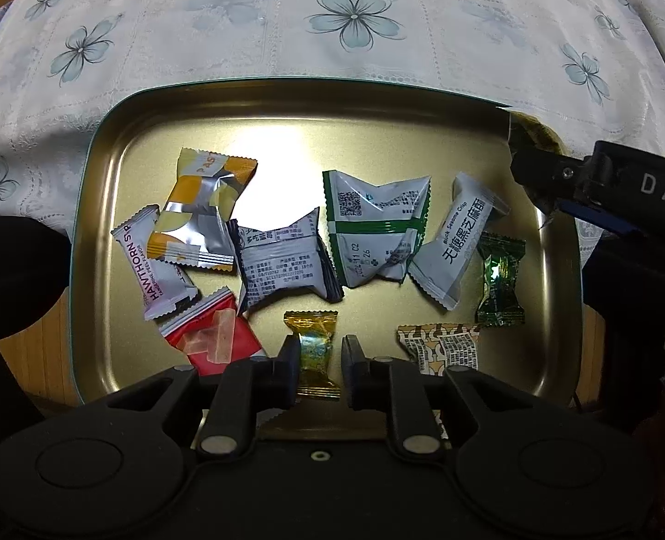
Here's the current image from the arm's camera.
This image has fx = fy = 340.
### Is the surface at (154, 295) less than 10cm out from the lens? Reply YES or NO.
NO

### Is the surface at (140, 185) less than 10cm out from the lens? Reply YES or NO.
NO

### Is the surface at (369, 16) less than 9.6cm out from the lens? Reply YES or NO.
NO

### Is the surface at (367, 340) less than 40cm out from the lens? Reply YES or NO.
YES

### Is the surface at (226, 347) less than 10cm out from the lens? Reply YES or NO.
NO

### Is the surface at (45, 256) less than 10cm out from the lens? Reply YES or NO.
NO

